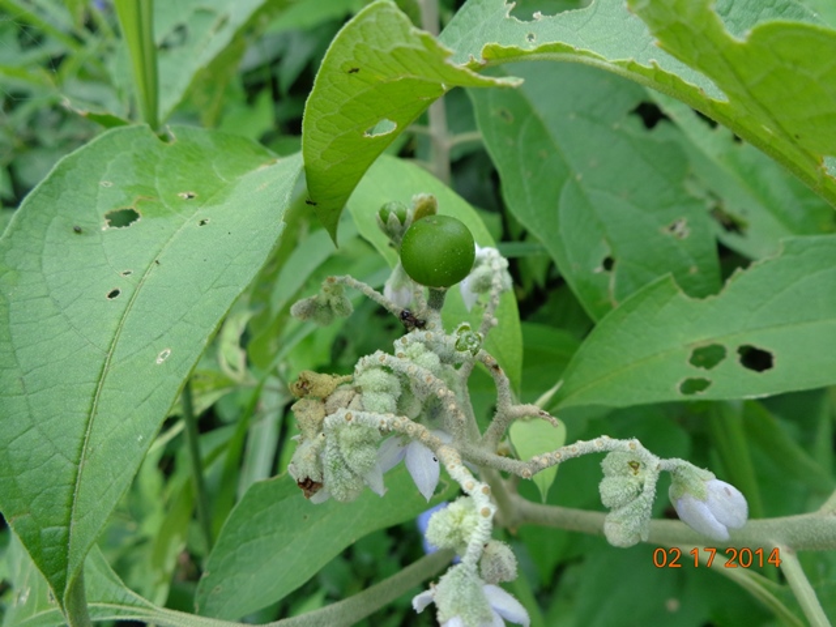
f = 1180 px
Between the thin stem near (196, 465) and the green flower bud near (352, 461), the lens is nearest to the green flower bud.
From the image, the width of the round green fruit near (438, 251) is estimated at one centimetre.
The vector from the green leaf near (293, 540) to the white flower near (712, 510) has a length of eight centimetres.
The depth of the round green fruit near (438, 251) is eighteen centimetres.
